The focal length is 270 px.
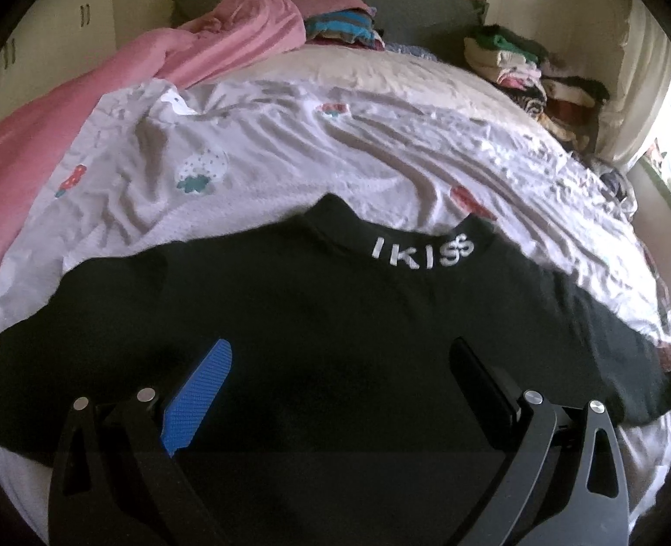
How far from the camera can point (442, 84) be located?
70.7 cm

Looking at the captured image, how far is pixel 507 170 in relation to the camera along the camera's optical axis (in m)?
0.327

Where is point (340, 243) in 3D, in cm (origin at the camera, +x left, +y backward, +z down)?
(-0.4, -18.4, -2.0)

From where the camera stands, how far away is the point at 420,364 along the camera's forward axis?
0.143m

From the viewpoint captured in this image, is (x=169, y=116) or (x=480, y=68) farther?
(x=480, y=68)

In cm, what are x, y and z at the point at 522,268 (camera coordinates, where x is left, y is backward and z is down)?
(-16.6, -19.7, -0.3)

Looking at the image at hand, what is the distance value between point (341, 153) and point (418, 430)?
27.8cm

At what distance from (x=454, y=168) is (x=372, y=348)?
0.272 meters

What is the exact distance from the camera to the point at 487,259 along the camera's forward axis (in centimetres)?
19.6

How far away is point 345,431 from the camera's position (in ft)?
0.393

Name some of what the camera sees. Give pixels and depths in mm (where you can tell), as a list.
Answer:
- white printed sheet [295, 164]: 261 mm
- pink blanket [121, 82]

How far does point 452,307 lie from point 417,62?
1.308 m

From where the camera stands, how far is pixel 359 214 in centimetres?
22.4

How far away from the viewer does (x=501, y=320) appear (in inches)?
6.59

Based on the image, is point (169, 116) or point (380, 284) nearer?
point (380, 284)

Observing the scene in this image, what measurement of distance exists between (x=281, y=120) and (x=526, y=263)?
33.3cm

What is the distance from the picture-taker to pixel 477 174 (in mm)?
301

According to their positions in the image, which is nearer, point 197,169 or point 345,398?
point 345,398
